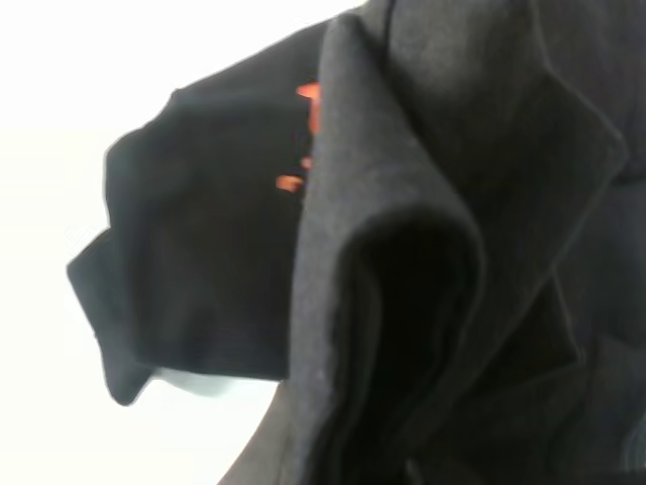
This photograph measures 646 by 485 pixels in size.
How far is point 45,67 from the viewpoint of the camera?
1.256ft

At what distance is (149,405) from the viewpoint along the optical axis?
386 millimetres

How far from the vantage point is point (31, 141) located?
403 millimetres

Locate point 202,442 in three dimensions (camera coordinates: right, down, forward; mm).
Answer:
(-71, 117, 368)

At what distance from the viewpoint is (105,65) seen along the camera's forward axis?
1.167ft

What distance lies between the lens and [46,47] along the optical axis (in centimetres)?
37.9

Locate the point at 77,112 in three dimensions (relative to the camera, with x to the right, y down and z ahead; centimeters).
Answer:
(-14.9, -8.2, 37.5)

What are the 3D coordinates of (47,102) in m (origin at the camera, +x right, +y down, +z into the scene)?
(-0.172, -0.091, 0.387)

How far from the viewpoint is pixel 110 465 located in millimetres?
418

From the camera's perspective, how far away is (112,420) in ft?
1.342

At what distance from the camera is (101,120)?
1.198 feet

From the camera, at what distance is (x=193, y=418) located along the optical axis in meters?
0.368
